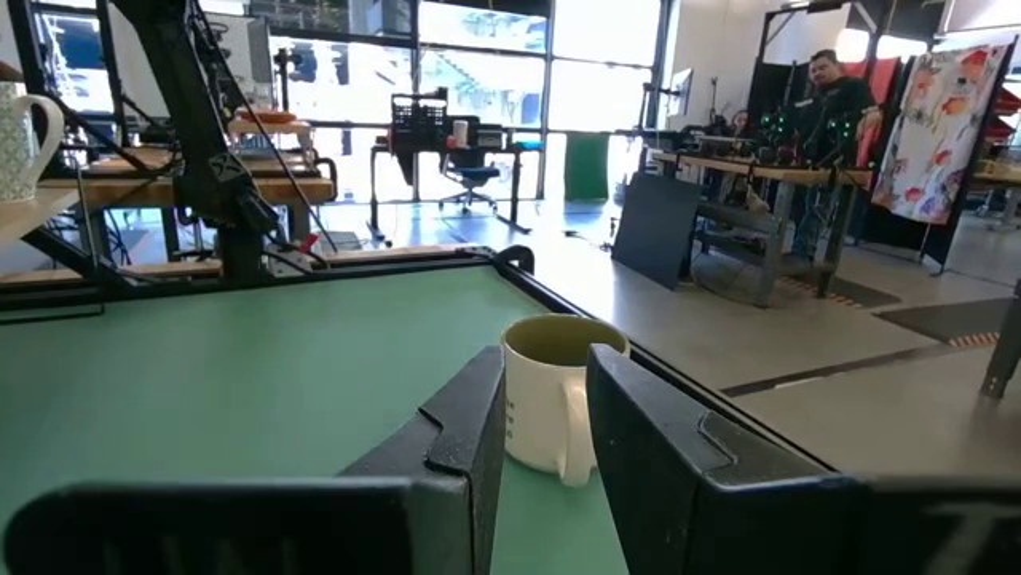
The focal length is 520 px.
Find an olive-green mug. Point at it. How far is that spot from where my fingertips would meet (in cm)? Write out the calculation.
Where the fingertips would meet: pixel (557, 377), depth ≈ 10.9 cm
Olive-green mug: pixel (557, 392), depth ≈ 35.0 cm
Ahead = object depth - fingertip depth = 35.0 - 10.9 = 24.1 cm
Right of the fingertips ≈ 2.3 cm
Down from the fingertips ≈ 5.1 cm
Distance = sqrt(ahead^2 + right^2 + down^2) = sqrt(24.1^2 + 2.3^2 + 5.1^2) = 24.7 cm
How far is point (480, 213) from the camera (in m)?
4.264
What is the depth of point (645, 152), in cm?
352.2
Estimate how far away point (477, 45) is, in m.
4.320
